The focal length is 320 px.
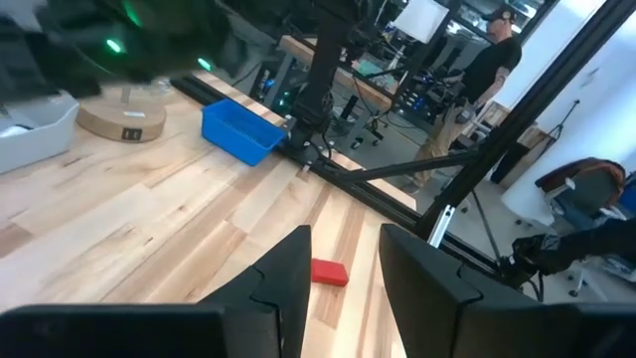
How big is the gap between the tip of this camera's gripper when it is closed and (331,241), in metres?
0.51

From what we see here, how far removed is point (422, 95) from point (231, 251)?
1.93 metres

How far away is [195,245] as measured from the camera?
0.45 meters

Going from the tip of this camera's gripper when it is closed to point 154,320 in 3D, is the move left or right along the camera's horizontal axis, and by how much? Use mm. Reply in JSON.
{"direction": "left", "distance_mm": 28}

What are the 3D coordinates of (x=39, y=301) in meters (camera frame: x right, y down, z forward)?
(-0.274, 0.117, 0.310)

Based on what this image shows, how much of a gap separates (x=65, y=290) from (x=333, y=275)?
341 mm

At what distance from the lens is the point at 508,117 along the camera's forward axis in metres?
0.64

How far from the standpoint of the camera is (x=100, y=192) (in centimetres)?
44.1

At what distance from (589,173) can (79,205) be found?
15.374 feet

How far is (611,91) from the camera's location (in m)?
3.95

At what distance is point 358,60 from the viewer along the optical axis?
2.16 m

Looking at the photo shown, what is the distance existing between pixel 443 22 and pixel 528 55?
2542mm

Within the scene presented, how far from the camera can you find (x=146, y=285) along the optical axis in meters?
0.37

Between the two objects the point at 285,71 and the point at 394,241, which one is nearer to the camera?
the point at 394,241

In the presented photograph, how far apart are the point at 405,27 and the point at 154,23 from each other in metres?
1.94

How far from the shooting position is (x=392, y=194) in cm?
90.2

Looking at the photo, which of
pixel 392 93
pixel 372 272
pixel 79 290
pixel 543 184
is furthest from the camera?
pixel 543 184

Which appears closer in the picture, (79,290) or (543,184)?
(79,290)

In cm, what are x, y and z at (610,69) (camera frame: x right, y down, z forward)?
(367.7, -142.9, 403.0)

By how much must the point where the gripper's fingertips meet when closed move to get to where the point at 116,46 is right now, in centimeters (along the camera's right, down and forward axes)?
(-14.6, -11.0, 10.4)

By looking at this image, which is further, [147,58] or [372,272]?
[372,272]

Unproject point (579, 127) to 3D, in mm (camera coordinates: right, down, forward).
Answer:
(3427, -716, 4197)

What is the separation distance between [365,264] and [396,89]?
1.73 metres

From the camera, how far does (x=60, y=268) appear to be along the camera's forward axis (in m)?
0.34

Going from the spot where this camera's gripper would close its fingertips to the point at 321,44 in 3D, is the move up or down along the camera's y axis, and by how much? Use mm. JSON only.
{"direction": "up", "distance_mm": 253}

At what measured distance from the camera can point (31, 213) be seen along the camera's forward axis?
37.2 centimetres

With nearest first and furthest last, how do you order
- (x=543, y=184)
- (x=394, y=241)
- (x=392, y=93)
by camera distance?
1. (x=394, y=241)
2. (x=392, y=93)
3. (x=543, y=184)
